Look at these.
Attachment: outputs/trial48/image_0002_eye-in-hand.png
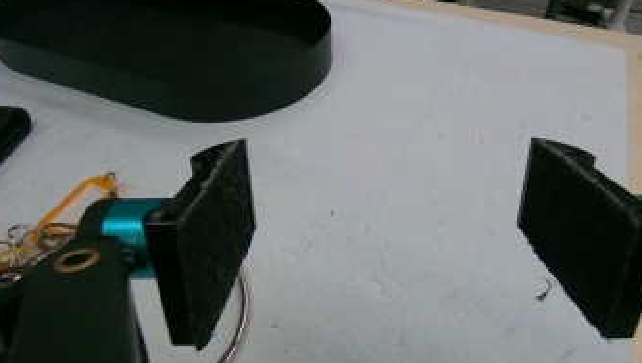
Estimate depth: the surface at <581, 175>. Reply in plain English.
The surface at <581, 175> sits about 0.081 metres away.

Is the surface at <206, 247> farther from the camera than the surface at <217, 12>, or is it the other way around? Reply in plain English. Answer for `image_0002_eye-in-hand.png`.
I'd go with the surface at <217, 12>.

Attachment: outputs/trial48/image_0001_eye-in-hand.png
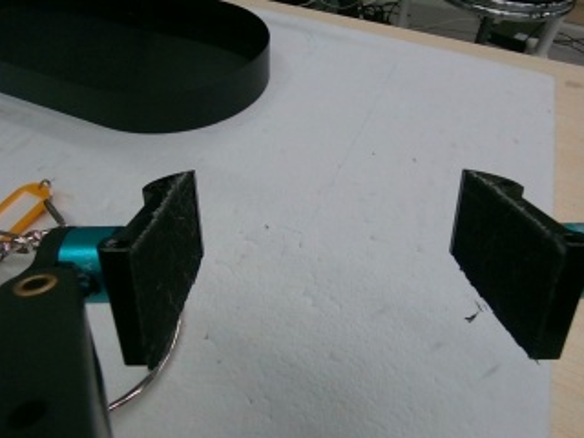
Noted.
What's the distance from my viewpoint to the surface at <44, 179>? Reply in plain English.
0.215 metres from the camera.

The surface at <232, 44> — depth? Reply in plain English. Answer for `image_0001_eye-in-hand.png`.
That's 0.340 metres.

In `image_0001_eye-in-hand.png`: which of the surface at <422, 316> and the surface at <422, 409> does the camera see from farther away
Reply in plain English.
The surface at <422, 316>, it's more distant.

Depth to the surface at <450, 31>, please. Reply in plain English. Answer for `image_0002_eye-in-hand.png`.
Approximately 0.355 metres.

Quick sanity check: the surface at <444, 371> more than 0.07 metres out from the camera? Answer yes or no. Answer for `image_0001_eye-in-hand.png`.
Yes.

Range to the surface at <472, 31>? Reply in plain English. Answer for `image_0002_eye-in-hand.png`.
0.353 metres, roughly.

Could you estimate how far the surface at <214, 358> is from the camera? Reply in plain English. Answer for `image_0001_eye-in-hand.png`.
Depth: 0.161 metres.

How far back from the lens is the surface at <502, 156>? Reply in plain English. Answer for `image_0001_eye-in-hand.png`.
I'd say 0.254 metres.

